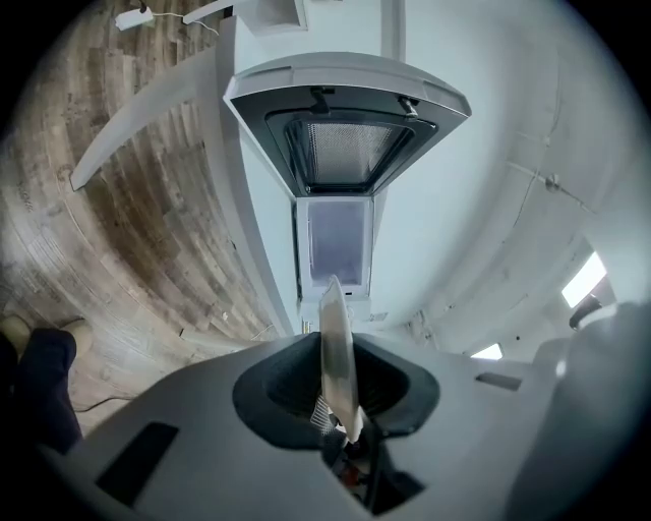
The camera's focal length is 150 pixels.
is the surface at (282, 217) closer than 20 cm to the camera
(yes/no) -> no
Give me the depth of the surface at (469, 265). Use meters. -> 1.970 m
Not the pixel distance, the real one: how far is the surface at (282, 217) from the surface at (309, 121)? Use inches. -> 9.3 in
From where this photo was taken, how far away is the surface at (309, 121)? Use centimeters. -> 14.2 cm
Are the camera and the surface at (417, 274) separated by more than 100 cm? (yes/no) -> yes
